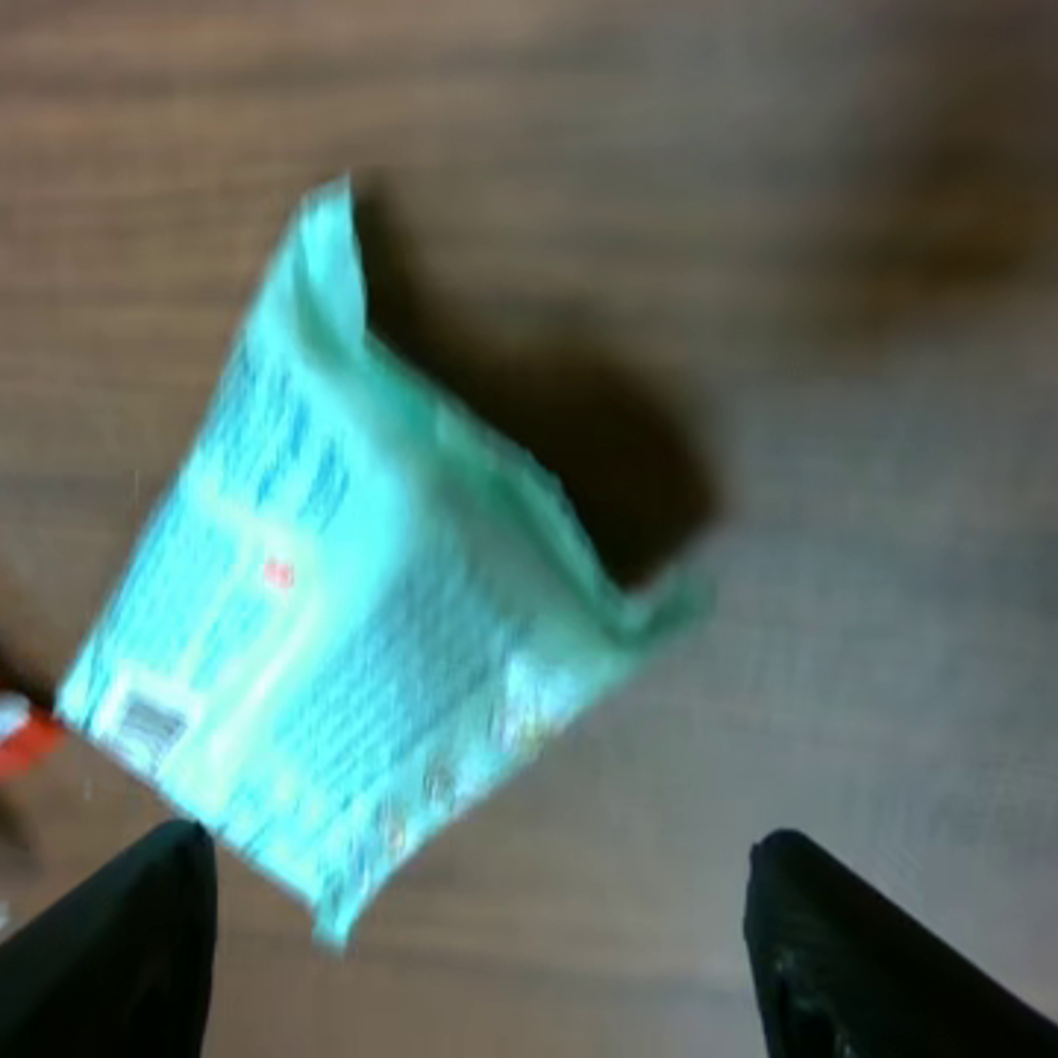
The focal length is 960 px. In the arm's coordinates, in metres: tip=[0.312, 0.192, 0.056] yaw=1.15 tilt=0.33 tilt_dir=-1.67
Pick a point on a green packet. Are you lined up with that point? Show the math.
Green packet: pixel (371, 621)
Where the gripper would land: (578, 658)
Offset right in the image ≈ -0.032 m
Offset up in the image ≈ -0.004 m
Image right, in the arm's axes = (cos(yaw), sin(yaw)) = (cos(1.15), sin(1.15)) = (0.408, 0.913)
Image up, in the arm's axes = (-sin(yaw), cos(yaw)) = (-0.913, 0.408)
Move = offset right × image right + offset up × image up = -0.032 × (0.408, 0.913) + (-0.004) × (-0.913, 0.408) = (-0.009, -0.031) m
New position = tip + move = (0.312, 0.192) + (-0.009, -0.031) = (0.303, 0.161) m
Length of the move = √((-0.009)² + (-0.031)²) = 0.032 m
Lined up (within 0.02 m)? 0.032 ≥ 0.02, so no
